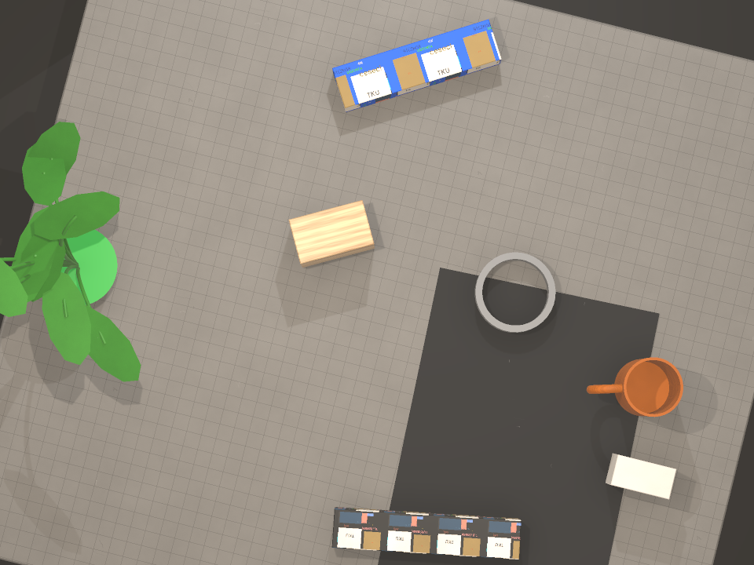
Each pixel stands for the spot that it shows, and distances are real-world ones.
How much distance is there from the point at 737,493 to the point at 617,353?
74.2 cm

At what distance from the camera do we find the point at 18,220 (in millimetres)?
3134

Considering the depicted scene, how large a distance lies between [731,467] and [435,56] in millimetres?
580

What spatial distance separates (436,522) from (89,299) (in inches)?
18.18

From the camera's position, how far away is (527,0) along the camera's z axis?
3149mm

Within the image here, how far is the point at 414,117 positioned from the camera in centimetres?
246.4

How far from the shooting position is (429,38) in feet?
7.973

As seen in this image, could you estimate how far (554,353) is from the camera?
2.447 metres

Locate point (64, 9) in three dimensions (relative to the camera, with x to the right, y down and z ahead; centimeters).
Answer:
(-46.3, -40.4, 315.1)

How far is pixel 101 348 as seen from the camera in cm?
230.1

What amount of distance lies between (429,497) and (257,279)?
319 millimetres

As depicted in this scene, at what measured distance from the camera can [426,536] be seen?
7.866 feet

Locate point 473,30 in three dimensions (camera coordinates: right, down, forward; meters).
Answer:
(0.111, -0.287, 2.430)

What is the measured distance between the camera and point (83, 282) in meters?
2.374

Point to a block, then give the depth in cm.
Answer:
[331, 234], 238.6 cm
